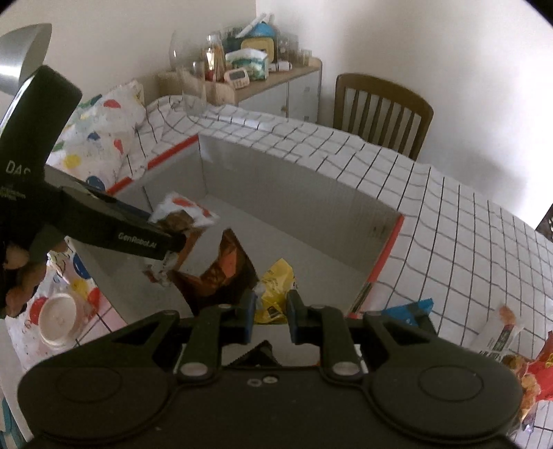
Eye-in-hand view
Identify whichever of the box at 383,256 and the grid-patterned tablecloth at 449,214 lies farther from the camera.
grid-patterned tablecloth
Identify whichever of the point at 225,94 and the point at 237,267 lies farther from the camera.
point at 225,94
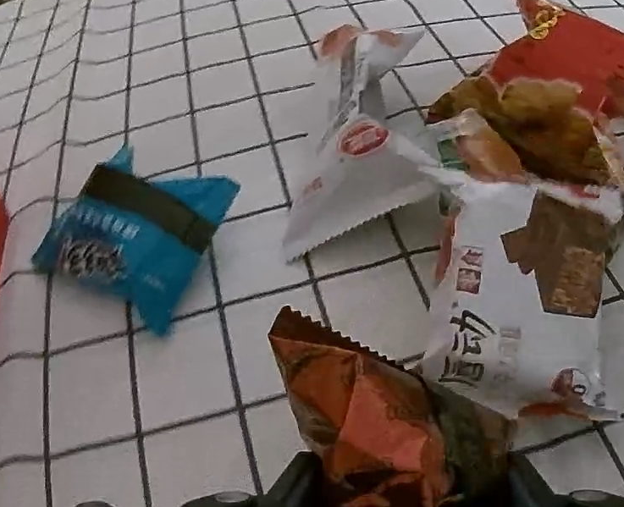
Identify whichever of the white packet at 518,293 and the checked tablecloth at 212,5 lies farther from the camera.
checked tablecloth
Identify whichever of the point at 603,250 and the grey packet at 356,157 lies farther from the camera.
grey packet at 356,157
